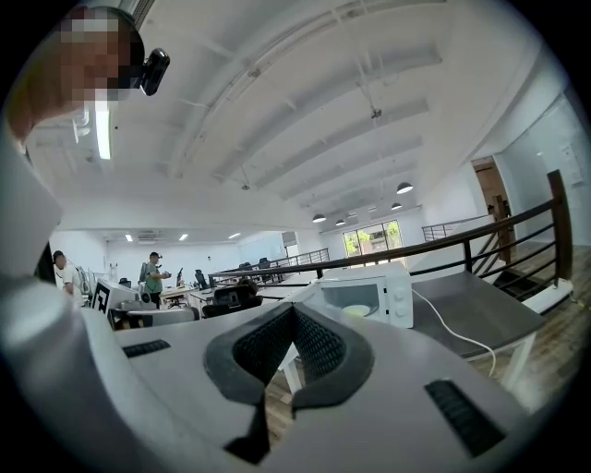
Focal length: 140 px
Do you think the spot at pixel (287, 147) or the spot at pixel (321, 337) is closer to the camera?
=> The spot at pixel (321, 337) is nearer.
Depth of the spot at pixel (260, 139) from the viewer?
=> That's 2.71m.
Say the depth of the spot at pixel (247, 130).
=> It's 2.40m away.
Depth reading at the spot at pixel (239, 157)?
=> 3.11m, roughly.
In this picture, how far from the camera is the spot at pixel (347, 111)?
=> Somewhere near 2.25m.
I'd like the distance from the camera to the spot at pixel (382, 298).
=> Estimated at 0.53m.
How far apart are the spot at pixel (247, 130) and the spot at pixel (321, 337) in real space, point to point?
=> 3.35m
